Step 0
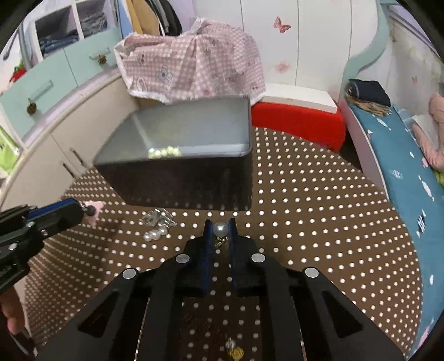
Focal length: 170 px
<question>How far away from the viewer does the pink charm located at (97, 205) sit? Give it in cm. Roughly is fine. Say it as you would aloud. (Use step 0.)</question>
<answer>Twelve centimetres.</answer>
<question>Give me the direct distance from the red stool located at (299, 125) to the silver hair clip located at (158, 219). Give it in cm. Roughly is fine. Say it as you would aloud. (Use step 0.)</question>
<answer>One hundred twelve centimetres.</answer>
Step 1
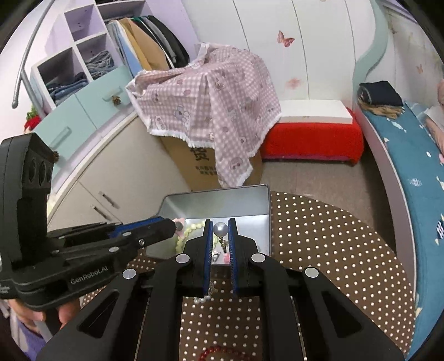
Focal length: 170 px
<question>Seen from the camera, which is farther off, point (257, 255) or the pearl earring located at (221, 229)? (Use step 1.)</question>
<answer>The pearl earring located at (221, 229).</answer>
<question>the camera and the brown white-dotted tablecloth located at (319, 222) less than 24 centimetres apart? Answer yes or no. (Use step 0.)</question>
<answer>Yes.</answer>
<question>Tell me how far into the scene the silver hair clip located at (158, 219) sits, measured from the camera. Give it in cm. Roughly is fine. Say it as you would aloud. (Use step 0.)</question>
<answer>Sixteen centimetres.</answer>
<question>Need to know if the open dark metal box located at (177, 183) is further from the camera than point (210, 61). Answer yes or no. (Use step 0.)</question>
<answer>No.</answer>
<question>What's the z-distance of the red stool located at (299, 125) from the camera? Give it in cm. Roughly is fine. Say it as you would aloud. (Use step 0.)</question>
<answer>One hundred centimetres.</answer>
